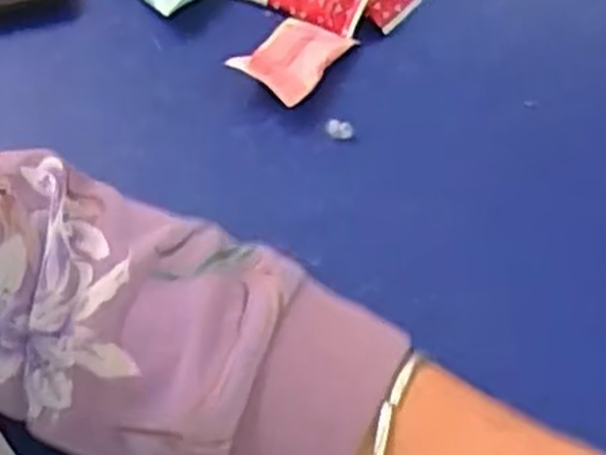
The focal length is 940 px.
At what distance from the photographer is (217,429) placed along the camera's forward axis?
1.015ft

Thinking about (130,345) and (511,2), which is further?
(511,2)

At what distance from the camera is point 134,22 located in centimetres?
51.9

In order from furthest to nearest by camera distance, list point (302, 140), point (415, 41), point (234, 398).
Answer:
point (415, 41), point (302, 140), point (234, 398)

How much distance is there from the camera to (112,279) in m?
0.32

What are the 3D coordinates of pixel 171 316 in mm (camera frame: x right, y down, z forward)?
(-45, 30, 319)

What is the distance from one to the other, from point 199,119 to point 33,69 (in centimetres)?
10.6

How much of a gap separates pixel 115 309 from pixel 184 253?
31 millimetres

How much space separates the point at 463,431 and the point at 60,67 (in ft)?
1.01

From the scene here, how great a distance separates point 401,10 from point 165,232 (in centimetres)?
25.3

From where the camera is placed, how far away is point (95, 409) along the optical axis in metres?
0.33

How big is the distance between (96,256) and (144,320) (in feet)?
0.10

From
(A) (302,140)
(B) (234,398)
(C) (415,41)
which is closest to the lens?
(B) (234,398)

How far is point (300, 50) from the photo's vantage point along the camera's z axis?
0.49m

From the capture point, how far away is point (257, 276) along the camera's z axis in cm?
32.7

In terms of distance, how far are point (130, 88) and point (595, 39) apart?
25.6 cm

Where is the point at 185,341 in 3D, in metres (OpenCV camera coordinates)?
(-0.040, 0.039, 0.318)

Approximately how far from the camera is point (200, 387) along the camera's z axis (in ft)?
1.02

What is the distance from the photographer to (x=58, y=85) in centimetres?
49.1

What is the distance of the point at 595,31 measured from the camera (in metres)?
0.53

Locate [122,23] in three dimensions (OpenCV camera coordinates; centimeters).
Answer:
(-10.2, -11.5, 51.7)

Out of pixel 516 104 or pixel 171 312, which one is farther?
pixel 516 104

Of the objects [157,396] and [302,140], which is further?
[302,140]
